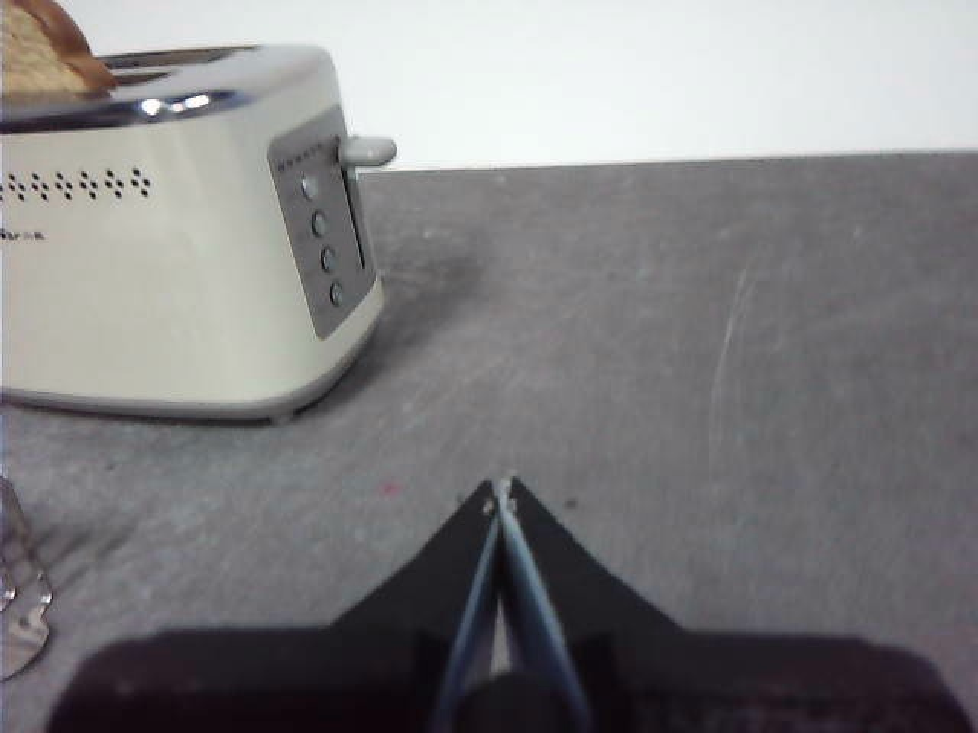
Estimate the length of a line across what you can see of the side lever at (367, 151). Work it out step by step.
Real size: about 3.1 cm
Endpoints: (338, 151), (396, 151)
Size in pixels = 396 - 338 = 58 px
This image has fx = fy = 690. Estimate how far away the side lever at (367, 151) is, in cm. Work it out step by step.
Depth = focal length * real size / size in pixels = 690 * 3.1 / 58 = 36.9 cm
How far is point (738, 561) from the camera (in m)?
0.282
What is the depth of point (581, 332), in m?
0.452
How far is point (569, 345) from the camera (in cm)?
43.8
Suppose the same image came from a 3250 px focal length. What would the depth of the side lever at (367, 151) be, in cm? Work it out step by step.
Depth = focal length * real size / size in pixels = 3250 * 3.1 / 58 = 173.7 cm
